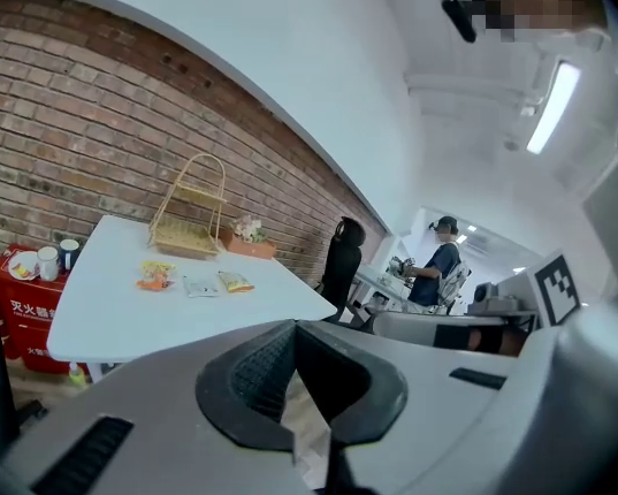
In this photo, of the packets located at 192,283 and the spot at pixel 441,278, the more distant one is the spot at pixel 441,278.
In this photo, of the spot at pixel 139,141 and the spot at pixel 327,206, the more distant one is the spot at pixel 327,206.
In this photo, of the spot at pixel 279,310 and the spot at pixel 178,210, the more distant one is the spot at pixel 178,210.
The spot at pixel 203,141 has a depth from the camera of 22.0 inches.
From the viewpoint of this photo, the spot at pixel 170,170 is 20.5 inches away.
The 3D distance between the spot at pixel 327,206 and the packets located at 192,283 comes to 45.5 inches.
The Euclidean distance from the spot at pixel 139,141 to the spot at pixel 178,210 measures 12.5 inches.
